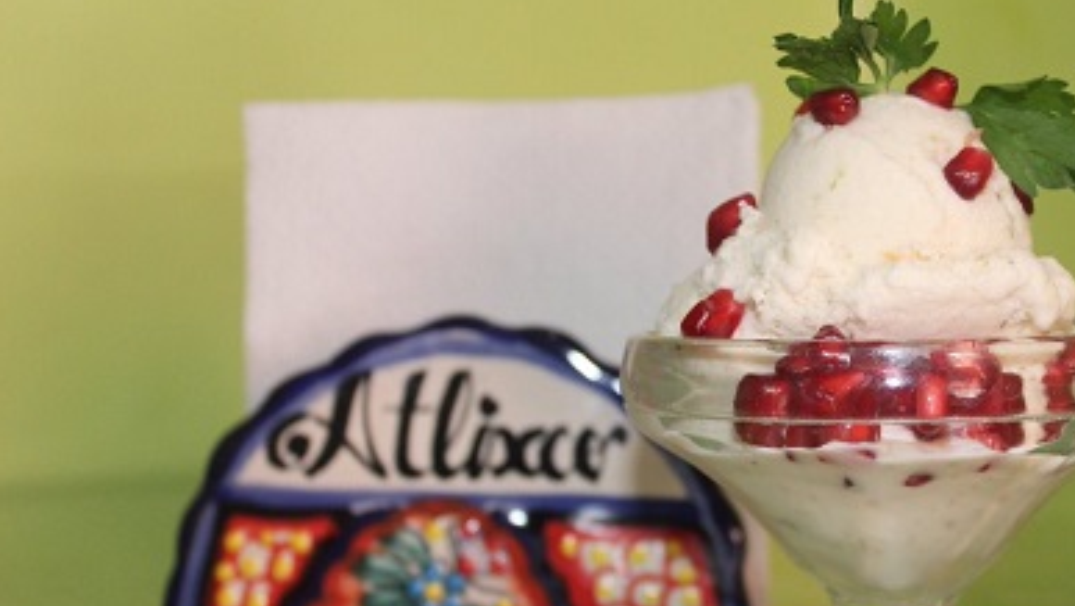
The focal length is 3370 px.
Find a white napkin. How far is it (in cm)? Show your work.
Position in the image: (479, 215)
Opposite edges: (251, 248), (756, 170)
Size in pixels = sqrt((756 - 251)^2 + (248 - 170)^2) = 511 px
Actual size: about 11.9 cm
Depth = focal length * actual size / size in pixels = 3370 * 11.9 / 511 = 78.5 cm
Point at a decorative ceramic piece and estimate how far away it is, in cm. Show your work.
Position in the image: (437, 518)
Opposite edges: (181, 551), (704, 479)
Size in pixels = sqrt((704 - 181)^2 + (551 - 479)^2) = 528 px
Actual size: about 11.7 cm
Depth = focal length * actual size / size in pixels = 3370 * 11.7 / 528 = 74.7 cm
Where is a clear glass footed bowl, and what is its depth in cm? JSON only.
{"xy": [890, 518], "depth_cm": 62.3}
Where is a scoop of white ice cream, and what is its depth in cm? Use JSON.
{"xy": [881, 240], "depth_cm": 63.0}
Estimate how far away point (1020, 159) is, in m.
0.64
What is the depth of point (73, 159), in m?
0.95
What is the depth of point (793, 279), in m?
0.62
